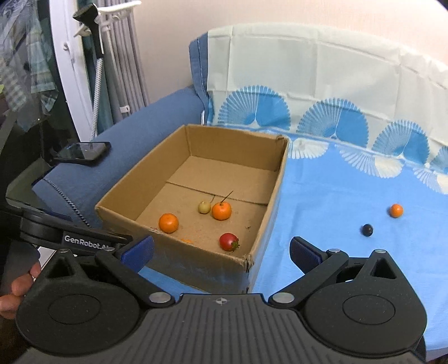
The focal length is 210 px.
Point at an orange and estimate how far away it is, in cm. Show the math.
Position in the image: (168, 223)
Edge pixels: (158, 223), (178, 223)
Apparent span = 178 − 158 = 20 px
Real span ≈ 3.9 cm
Distance = focal length × real span / apparent span = 210 × 3.9 / 20 = 41.0 cm
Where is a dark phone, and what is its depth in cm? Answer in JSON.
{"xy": [80, 153], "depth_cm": 39.1}
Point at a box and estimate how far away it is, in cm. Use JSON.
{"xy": [199, 163], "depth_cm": 57.3}
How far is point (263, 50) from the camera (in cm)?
59.8
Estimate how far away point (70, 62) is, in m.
0.745
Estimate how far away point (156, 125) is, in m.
0.549
